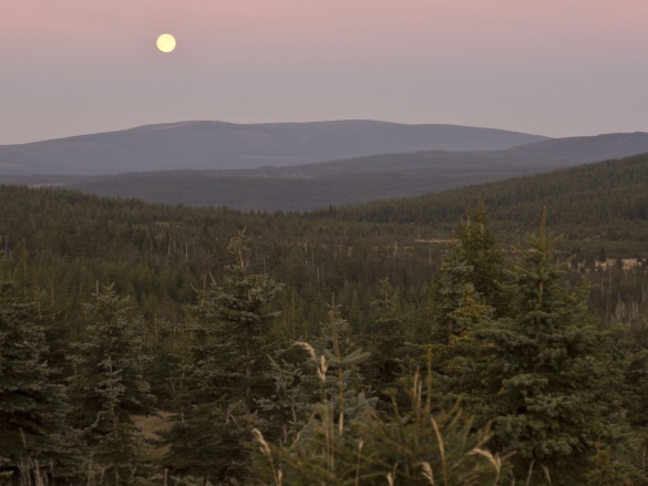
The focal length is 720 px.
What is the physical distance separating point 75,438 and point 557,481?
46.7ft

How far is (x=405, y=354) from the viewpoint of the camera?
2180 centimetres

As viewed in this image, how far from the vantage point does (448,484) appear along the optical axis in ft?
16.0

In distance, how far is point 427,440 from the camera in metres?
5.07

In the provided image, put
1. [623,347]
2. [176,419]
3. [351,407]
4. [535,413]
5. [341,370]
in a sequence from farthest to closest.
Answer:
[623,347] > [176,419] > [535,413] > [351,407] > [341,370]

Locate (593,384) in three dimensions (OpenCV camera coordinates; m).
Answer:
(4.19, 2.20, 11.08)

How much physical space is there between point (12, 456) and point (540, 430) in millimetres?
13186

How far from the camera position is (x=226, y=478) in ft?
60.1

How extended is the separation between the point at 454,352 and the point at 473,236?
3.53 m

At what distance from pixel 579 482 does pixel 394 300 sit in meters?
12.7

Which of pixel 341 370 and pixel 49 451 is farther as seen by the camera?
pixel 49 451

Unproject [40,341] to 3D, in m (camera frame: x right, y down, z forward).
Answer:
(-7.93, 2.75, 20.89)

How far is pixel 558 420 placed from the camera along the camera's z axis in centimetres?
1081

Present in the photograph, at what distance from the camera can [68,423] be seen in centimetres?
2210

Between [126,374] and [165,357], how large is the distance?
1409cm

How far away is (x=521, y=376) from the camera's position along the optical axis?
10602mm

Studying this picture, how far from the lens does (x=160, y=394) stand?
37680 millimetres

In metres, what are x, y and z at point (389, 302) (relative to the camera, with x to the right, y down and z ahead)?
(2.06, 1.86, 22.45)

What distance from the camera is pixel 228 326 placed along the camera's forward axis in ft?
60.9

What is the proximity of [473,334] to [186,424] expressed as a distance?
9.22m

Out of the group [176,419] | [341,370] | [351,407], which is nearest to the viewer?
[341,370]

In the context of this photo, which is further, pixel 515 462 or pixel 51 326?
pixel 51 326
